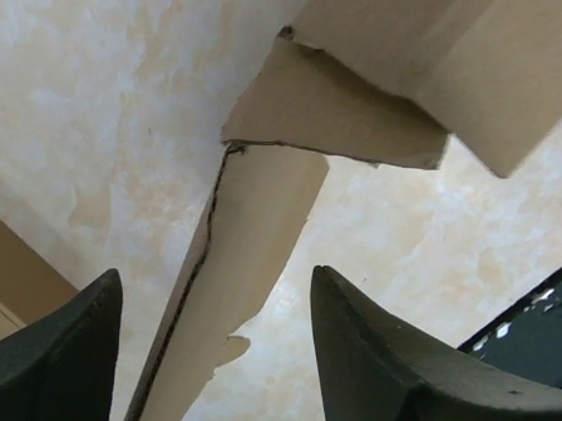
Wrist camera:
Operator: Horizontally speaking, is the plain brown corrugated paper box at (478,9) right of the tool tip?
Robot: yes
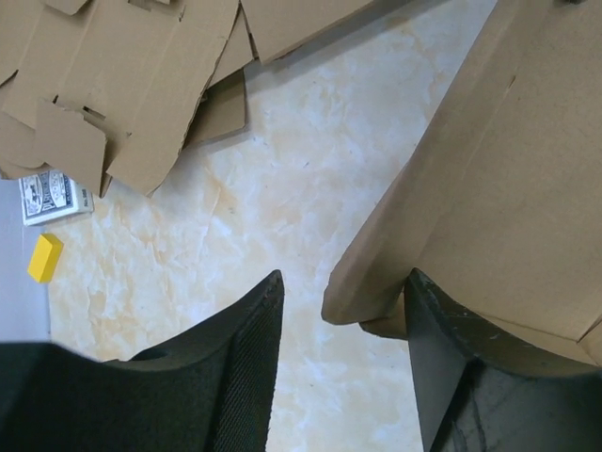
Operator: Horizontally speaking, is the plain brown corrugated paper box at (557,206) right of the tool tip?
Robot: yes
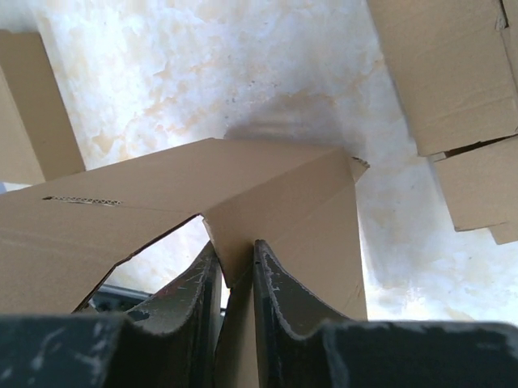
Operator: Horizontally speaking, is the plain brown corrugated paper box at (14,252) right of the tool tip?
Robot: no
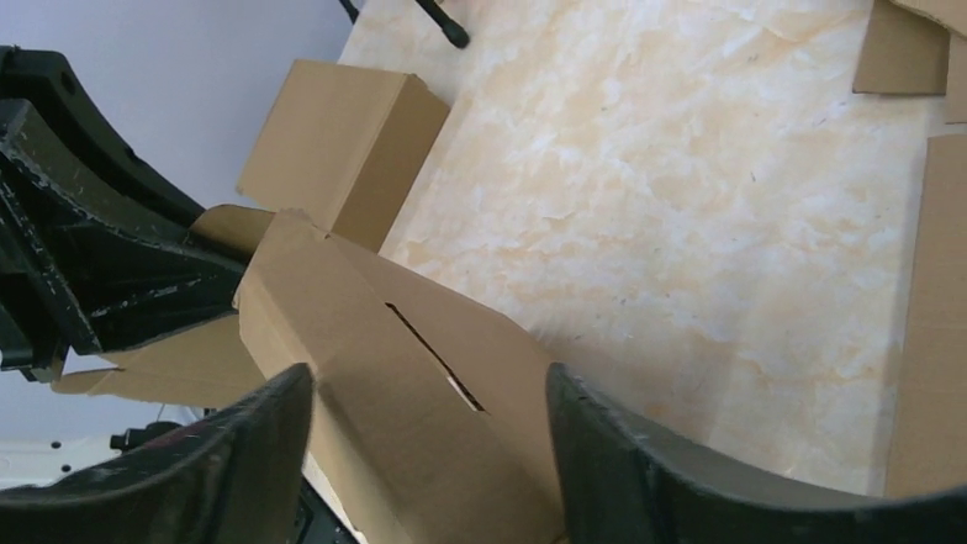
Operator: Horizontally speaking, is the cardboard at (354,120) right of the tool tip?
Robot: no
